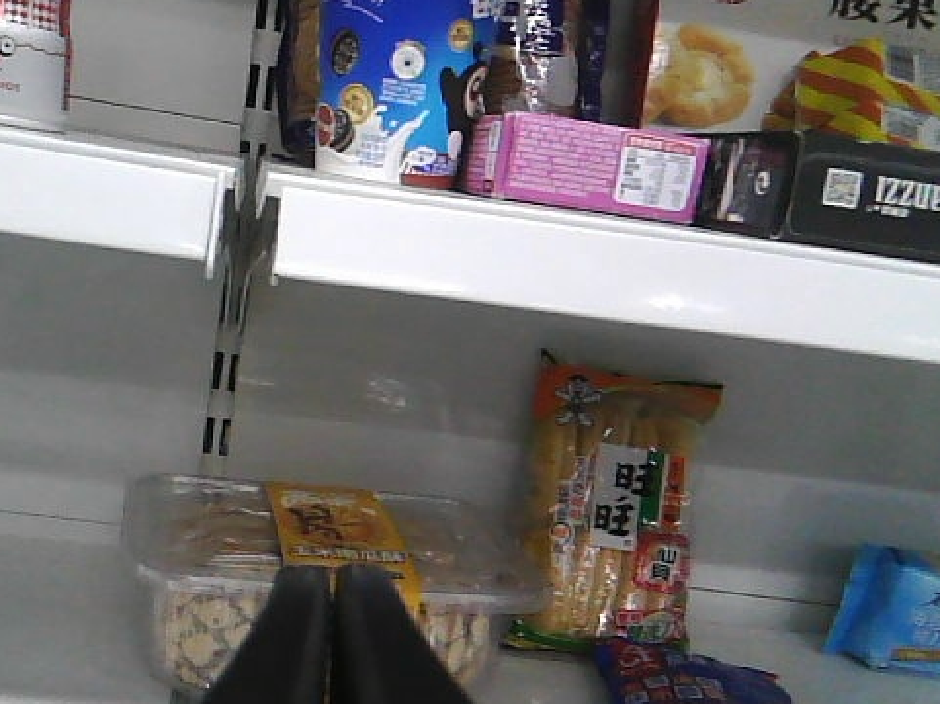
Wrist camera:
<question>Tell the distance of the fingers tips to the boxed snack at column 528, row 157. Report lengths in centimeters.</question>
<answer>30.7 centimetres</answer>
